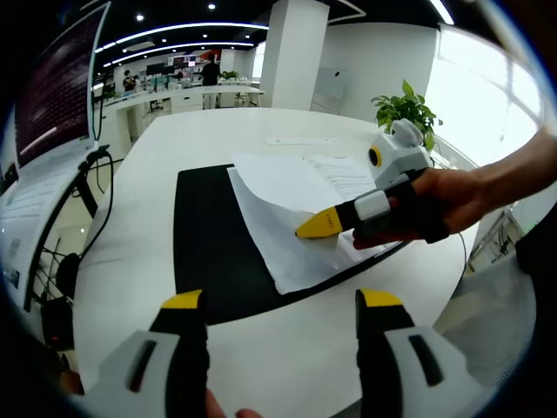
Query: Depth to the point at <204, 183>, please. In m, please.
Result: About 0.34 m from the camera.
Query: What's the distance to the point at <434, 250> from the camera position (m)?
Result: About 0.28 m from the camera.
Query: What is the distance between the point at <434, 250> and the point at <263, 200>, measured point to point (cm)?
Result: It's about 37 cm.
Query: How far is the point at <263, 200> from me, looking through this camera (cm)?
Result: Around 31 cm.
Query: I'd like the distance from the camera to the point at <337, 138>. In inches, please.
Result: Estimated at 27 in.
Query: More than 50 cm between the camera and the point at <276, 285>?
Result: No.
